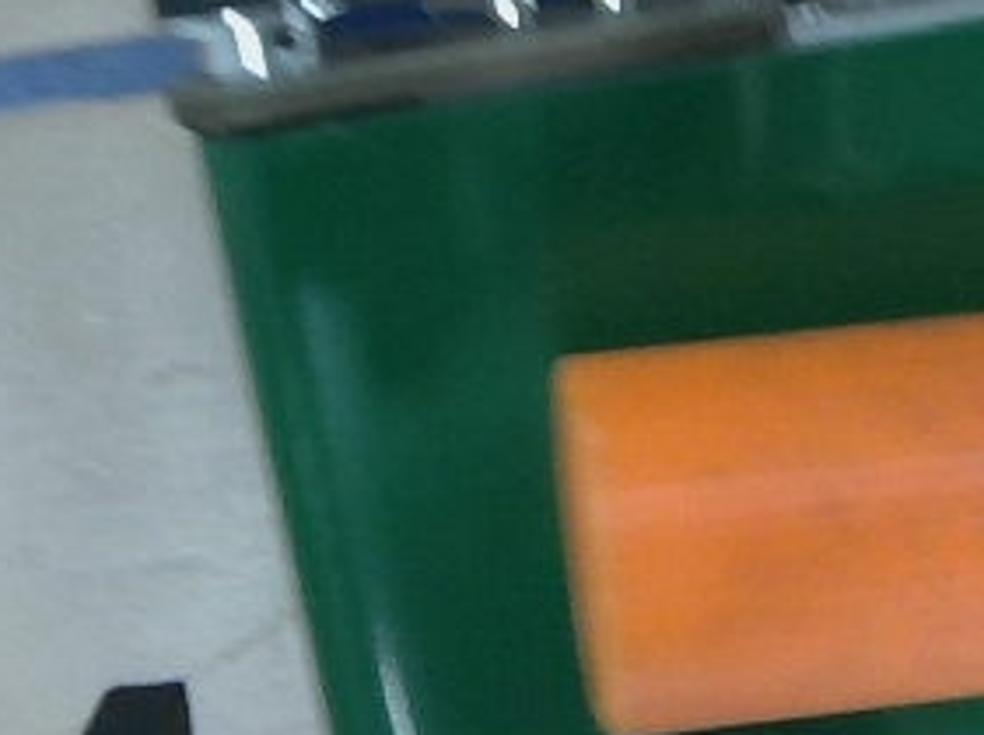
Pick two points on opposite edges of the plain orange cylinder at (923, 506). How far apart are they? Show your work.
Physical size ~ 4.7 cm
Endpoints: (902, 325), (945, 697)
Size in pixels = sqrt((945 - 902)**2 + (697 - 325)**2) = 374 px
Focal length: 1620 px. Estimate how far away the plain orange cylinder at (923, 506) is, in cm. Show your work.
Distance = focal length * physical size / size in pixels = 1620 * 4.7 / 374 = 20.4 cm
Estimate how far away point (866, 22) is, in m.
0.213
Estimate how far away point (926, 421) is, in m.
0.202
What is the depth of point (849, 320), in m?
0.223
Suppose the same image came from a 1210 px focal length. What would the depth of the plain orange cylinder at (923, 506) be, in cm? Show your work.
Distance = focal length * physical size / size in pixels = 1210 * 4.7 / 374 = 15.2 cm
